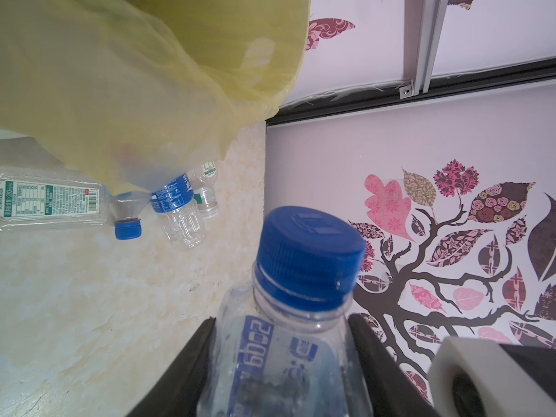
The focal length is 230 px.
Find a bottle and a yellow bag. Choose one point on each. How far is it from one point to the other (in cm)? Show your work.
Bottle: pixel (172, 202), depth ≈ 35.4 cm
Yellow bag: pixel (135, 86), depth ≈ 5.8 cm
Offset in the image plane ≈ 13.0 cm
Depth offset = 35.4 - 5.8 = 29.6 cm
Total distance = √(offset in the image plane² + depth offset²) = √(13.0² + 29.6²) = 32.3 cm
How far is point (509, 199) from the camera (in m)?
0.509
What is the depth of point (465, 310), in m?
0.527
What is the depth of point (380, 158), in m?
0.630
